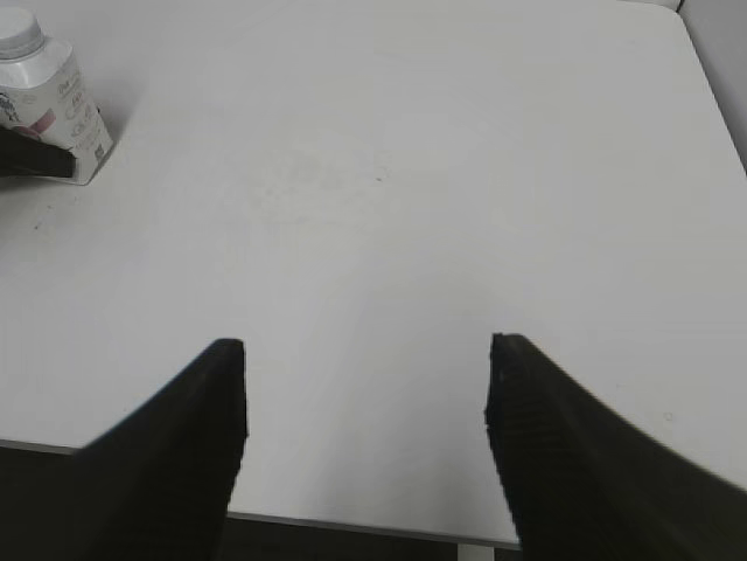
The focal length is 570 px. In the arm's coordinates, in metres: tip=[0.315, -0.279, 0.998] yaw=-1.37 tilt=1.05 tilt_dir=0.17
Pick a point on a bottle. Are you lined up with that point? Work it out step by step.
Bottle: at (53, 105)
Spot straight below the gripper: (342, 558)
Error right in the image ≈ -0.203 m
Error up in the image ≈ 0.271 m
Image right, in the arm's axes = (cos(yaw), sin(yaw)) = (cos(-1.37), sin(-1.37)) = (0.199, -0.980)
Image up, in the arm's axes = (-sin(yaw), cos(yaw)) = (0.980, 0.199)
Move = error right × image right + error up × image up = -0.203 × (0.199, -0.980) + 0.271 × (0.980, 0.199) = (0.225, 0.253) m
New position = tip + move = (0.315, -0.279) + (0.225, 0.253) = (0.540, -0.026) m
Length of the move = √(0.225² + 0.253²) = 0.339 m
Lined up (within 0.02 m)? 0.339 ≥ 0.02, so no
